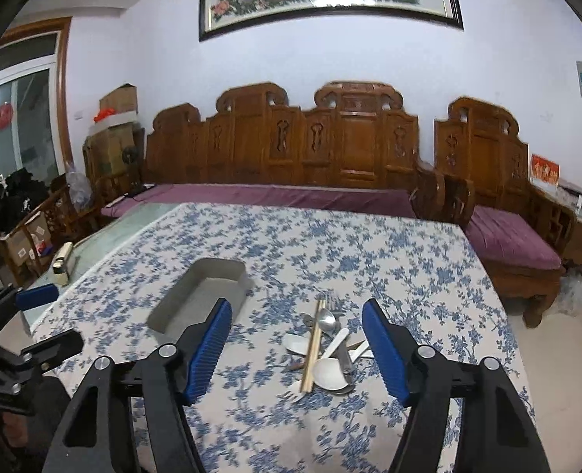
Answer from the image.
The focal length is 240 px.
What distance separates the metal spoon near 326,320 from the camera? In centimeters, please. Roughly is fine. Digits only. 37
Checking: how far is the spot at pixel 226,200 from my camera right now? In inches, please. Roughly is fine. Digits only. 50
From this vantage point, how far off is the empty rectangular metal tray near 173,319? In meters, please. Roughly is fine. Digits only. 0.40
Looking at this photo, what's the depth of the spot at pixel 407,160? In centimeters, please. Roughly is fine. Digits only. 121
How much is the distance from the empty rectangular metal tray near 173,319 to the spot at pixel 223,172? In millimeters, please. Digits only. 1358
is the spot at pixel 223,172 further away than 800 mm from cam yes
